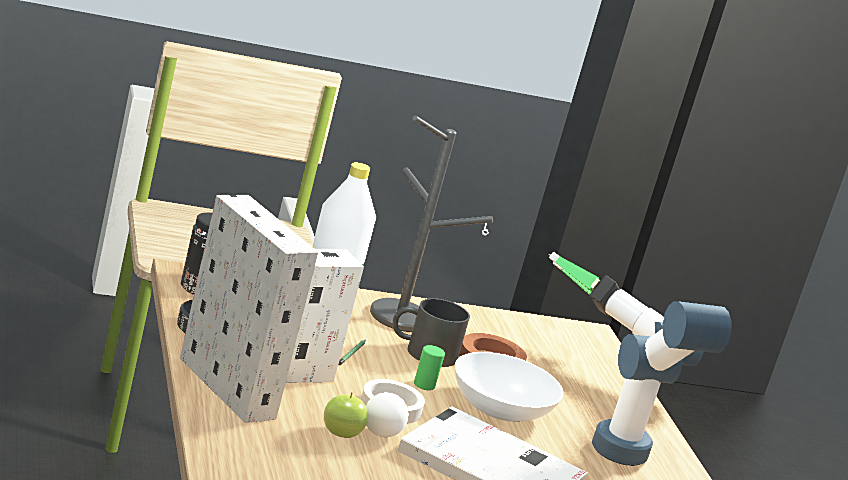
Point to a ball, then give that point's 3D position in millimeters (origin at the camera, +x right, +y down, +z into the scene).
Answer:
(386, 415), at (-56, 260, 2567)

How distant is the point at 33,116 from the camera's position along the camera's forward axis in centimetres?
576.5

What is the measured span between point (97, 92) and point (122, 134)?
167.9 centimetres

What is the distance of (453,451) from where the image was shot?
8.438 ft

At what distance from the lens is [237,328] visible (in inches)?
100.07

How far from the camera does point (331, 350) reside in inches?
106.38

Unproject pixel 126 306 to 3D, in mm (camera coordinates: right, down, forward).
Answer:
(-793, 177, 4617)

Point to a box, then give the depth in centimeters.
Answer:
[247, 307], 251.9 centimeters

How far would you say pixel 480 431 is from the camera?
2654 mm

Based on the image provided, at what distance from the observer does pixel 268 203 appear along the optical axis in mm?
5575

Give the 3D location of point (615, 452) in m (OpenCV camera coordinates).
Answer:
(0.300, 0.333, 2.714)

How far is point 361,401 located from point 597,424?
0.420 metres

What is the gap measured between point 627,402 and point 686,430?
213.8 cm

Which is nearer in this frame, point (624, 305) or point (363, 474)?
point (363, 474)

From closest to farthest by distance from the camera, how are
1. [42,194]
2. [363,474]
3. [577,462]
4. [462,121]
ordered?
[363,474]
[577,462]
[42,194]
[462,121]

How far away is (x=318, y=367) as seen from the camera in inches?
106.48

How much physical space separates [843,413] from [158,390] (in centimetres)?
213.2

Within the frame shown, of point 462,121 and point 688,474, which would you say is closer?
point 688,474

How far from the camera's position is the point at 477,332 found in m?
3.055
